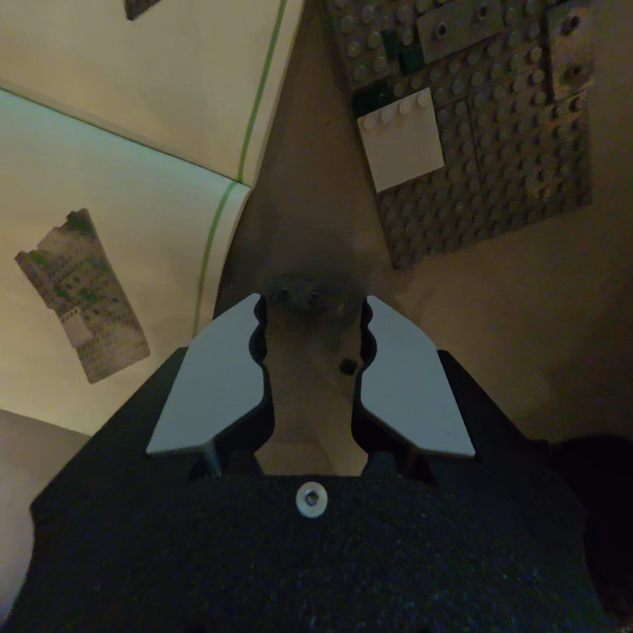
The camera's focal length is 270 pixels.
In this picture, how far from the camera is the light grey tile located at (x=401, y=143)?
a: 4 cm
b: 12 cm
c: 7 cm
b
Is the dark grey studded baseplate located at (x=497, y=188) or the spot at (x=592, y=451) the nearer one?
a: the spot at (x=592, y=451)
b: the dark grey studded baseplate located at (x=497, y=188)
b
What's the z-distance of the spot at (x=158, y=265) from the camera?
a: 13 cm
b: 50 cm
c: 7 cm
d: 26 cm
a
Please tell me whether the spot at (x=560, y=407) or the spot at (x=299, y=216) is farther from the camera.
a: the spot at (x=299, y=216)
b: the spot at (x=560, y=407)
b
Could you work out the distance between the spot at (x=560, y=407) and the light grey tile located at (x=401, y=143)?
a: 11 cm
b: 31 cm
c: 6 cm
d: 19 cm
d
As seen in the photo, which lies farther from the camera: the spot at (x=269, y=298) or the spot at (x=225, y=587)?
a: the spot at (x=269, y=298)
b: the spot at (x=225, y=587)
a
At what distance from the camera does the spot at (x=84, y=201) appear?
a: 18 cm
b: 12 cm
b
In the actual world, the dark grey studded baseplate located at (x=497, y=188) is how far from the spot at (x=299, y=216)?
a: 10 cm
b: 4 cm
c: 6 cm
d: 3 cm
a
